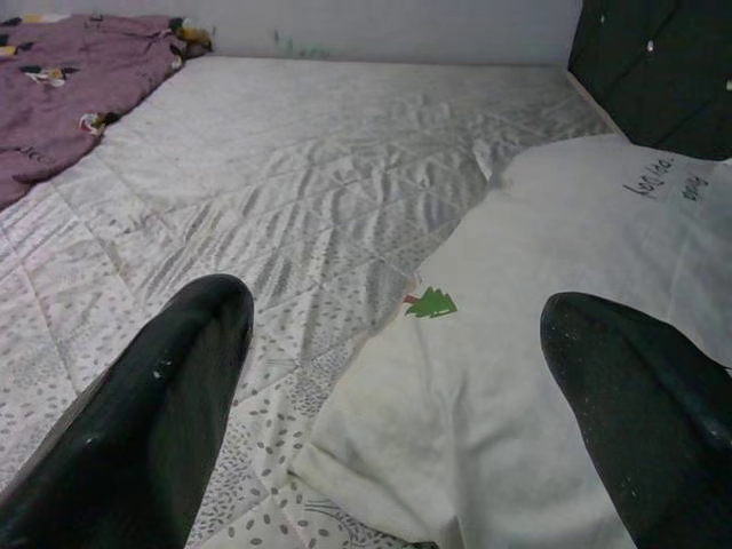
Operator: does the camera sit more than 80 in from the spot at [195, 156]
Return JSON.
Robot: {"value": false}
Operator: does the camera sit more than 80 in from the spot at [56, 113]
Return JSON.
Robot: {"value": false}
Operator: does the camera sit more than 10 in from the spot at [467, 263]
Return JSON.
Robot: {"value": true}
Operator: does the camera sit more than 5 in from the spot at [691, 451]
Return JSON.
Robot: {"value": false}
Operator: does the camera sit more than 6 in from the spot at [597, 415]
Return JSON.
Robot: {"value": false}
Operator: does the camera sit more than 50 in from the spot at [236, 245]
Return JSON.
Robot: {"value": false}
